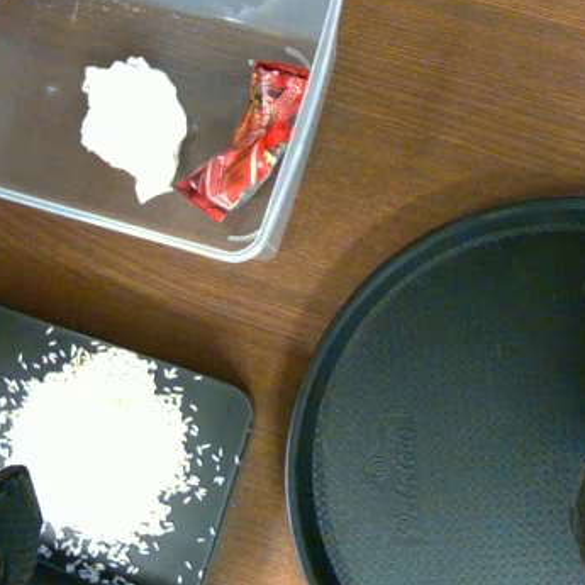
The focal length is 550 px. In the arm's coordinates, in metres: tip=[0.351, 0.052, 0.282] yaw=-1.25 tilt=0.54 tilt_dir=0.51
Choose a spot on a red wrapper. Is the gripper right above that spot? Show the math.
Red wrapper: at (228, 178)
Going straight down, the gripper lands at: (358, 379)
Gap right in the picture ~ -0.087 m
Gap up in the picture ~ 0.135 m
Picture right, in the arm's axes = (cos(yaw), sin(yaw)) = (cos(-1.25), sin(-1.25)) = (0.315, -0.949)
Picture up, in the arm's axes = (-sin(yaw), cos(yaw)) = (0.949, 0.315)
Move = gap right * picture right + gap up * picture up = -0.087 * (0.315, -0.949) + 0.135 * (0.949, 0.315) = (0.101, 0.125) m
Goal = tip + move = (0.351, 0.052) + (0.101, 0.125) = (0.452, 0.177) m
Length of the move = sqrt(0.101**2 + 0.125**2) = 0.161 m
Lined up (within 0.02 m)? 0.161 >= 0.02, so no
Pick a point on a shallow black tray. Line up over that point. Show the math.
Shallow black tray: at (514, 348)
Going straight down, the gripper lands at: (358, 379)
Gap right in the picture ~ 0.106 m
Gap up in the picture ~ 0.022 m
Picture right, in the arm's axes = (cos(yaw), sin(yaw)) = (cos(-1.25), sin(-1.25)) = (0.315, -0.949)
Picture up, in the arm's axes = (-sin(yaw), cos(yaw)) = (0.949, 0.315)
Move = gap right * picture right + gap up * picture up = 0.106 * (0.315, -0.949) + 0.022 * (0.949, 0.315) = (0.054, -0.094) m
Goal = tip + move = (0.351, 0.052) + (0.054, -0.094) = (0.405, -0.042) m
Length of the move = sqrt(0.054**2 + (-0.094)**2) = 0.108 m
Lined up to begin with (within 0.02 m)? 0.108 >= 0.02, so no
